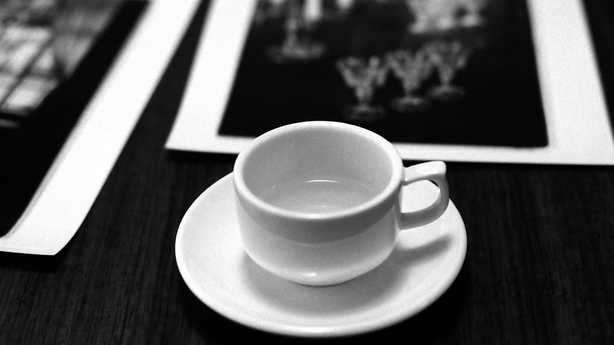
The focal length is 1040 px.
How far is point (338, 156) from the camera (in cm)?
43.0
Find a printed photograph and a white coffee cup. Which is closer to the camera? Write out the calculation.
Printed photograph: at (392, 42), depth ≈ 55.7 cm
White coffee cup: at (326, 200), depth ≈ 43.0 cm
Depths: 43.0 < 55.7
Answer: white coffee cup
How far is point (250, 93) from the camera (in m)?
0.53
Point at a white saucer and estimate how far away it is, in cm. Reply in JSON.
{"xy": [315, 305], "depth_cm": 41.1}
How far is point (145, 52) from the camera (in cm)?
56.6
